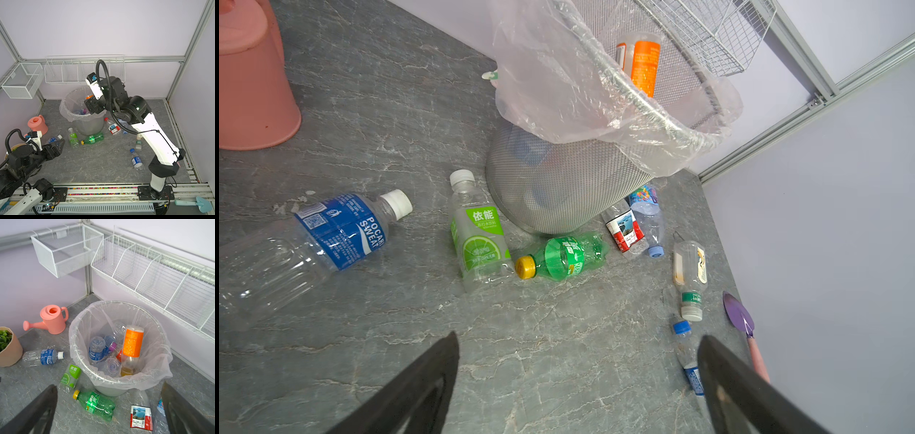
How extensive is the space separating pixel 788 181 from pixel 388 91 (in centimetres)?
99.1

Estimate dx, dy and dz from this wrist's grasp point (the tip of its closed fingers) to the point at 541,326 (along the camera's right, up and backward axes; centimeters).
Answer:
(-4.2, -10.4, -26.2)

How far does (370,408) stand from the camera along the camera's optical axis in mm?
62

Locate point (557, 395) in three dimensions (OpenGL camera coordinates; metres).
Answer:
(-0.017, -0.230, -0.330)

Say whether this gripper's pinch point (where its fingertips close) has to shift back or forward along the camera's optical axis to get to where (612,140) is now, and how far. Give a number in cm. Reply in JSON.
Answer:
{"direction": "forward", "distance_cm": 12.0}

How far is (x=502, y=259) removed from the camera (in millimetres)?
310

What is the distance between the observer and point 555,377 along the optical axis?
0.338 m

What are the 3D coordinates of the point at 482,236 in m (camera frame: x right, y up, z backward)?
(-0.111, -0.026, -0.307)

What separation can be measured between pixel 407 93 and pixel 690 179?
2.774ft

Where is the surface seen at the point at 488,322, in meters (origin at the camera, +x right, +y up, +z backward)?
(-0.108, -0.134, -0.321)

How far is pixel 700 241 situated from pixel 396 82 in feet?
2.609

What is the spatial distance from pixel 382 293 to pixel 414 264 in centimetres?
4.2

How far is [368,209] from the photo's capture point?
25.0cm

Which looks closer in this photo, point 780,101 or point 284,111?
point 284,111

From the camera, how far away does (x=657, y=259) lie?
57.2 centimetres

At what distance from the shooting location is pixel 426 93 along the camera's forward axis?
0.423 meters

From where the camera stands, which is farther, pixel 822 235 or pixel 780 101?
pixel 780 101

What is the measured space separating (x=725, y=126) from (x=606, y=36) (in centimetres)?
22.1

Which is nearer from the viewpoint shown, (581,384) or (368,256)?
(368,256)

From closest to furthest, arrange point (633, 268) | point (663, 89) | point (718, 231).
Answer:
point (663, 89), point (633, 268), point (718, 231)

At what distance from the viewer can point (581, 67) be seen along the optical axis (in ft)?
0.621

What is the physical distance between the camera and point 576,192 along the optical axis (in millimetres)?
314

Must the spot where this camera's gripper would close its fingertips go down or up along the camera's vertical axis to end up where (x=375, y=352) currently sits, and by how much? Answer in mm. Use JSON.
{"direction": "down", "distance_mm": 85}

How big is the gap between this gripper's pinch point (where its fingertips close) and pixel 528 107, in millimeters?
201

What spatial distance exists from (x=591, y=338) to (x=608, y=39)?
1.447 feet

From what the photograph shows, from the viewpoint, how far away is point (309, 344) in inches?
9.11

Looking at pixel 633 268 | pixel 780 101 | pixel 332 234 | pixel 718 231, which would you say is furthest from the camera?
pixel 718 231
